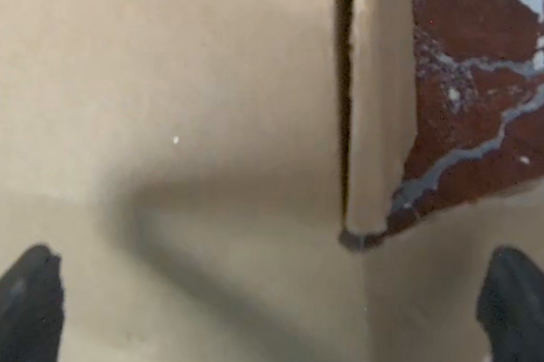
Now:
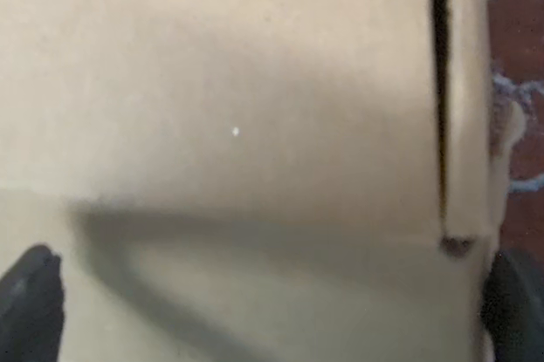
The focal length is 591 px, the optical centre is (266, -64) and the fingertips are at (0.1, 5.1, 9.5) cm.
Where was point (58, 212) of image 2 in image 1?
[27, 207]
